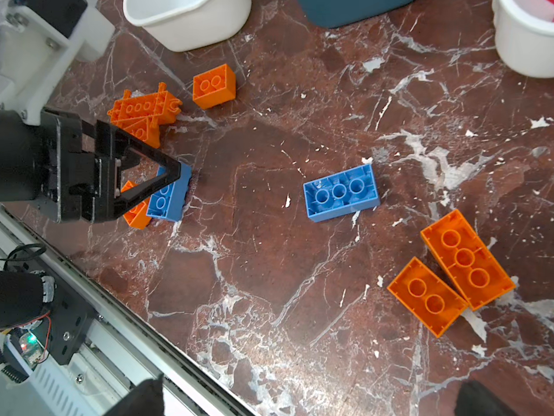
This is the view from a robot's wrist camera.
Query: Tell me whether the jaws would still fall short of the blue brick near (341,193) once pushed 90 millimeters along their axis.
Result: yes
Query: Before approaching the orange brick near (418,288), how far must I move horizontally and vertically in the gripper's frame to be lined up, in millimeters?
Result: right by 89 millimeters / down by 57 millimeters
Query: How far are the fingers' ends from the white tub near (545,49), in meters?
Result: 0.264 meters
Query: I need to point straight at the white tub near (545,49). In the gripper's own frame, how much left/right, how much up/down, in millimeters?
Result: right by 172 millimeters / up by 95 millimeters
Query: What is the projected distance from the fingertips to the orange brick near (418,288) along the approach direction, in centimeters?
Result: 12.1 centimeters
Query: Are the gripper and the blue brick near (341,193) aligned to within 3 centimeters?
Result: no
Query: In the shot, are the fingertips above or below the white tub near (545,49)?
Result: below
